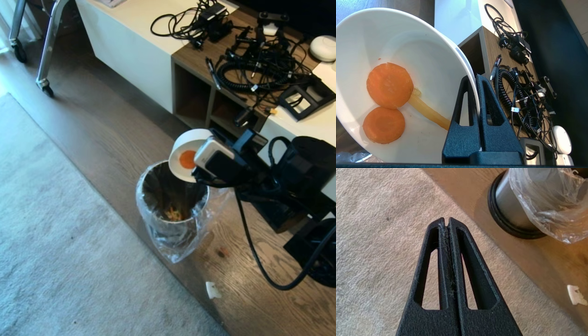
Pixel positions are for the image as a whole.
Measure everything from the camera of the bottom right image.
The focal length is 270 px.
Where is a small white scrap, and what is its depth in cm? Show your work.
Position in the image: (576, 294)
Edge pixels: (570, 285), (580, 304)
Apparent size = sqrt((580 - 570)^2 + (304 - 285)^2) = 21 px
Physical size: about 5.8 cm
Distance from the camera = focal length * physical size / apparent size = 270 * 5.8 / 21 = 74.6 cm
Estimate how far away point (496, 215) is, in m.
0.796
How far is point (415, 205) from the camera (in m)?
0.811
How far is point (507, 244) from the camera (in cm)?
78.6
